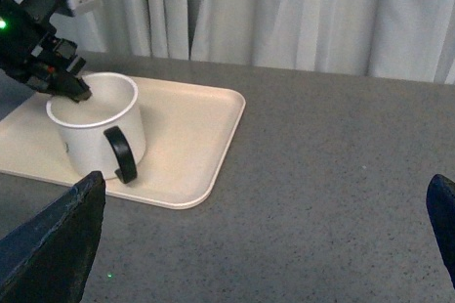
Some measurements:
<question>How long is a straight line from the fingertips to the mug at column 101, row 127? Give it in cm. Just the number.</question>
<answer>32.7</answer>
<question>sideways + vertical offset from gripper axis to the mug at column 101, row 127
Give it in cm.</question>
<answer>left 14.4 and down 15.4</answer>
